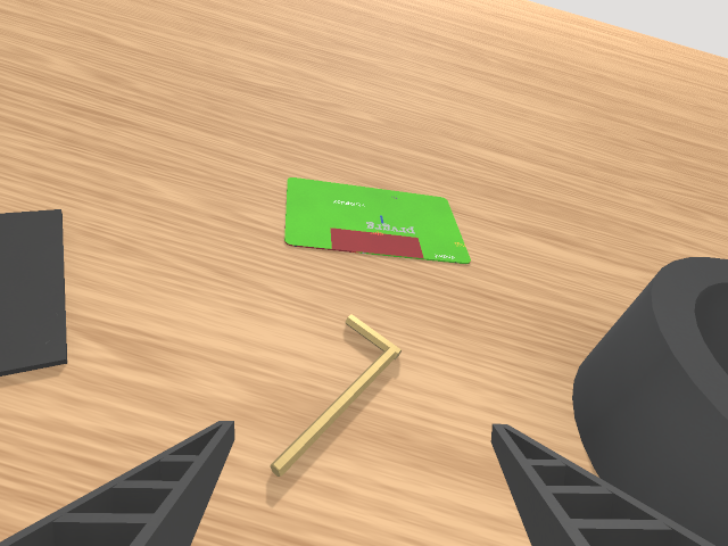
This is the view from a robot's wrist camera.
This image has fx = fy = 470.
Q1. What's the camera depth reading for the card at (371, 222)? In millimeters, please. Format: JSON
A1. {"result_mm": 224}

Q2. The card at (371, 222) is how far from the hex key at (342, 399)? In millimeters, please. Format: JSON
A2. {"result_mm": 102}

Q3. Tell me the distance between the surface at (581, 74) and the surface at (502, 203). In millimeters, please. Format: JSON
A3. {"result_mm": 349}

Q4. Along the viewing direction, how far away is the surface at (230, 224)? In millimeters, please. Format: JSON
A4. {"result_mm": 202}

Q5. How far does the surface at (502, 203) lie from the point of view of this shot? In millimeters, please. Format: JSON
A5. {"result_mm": 267}

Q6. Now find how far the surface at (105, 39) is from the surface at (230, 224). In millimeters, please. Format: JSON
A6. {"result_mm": 214}

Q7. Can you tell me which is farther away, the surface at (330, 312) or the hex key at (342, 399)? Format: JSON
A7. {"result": "surface at (330, 312)"}

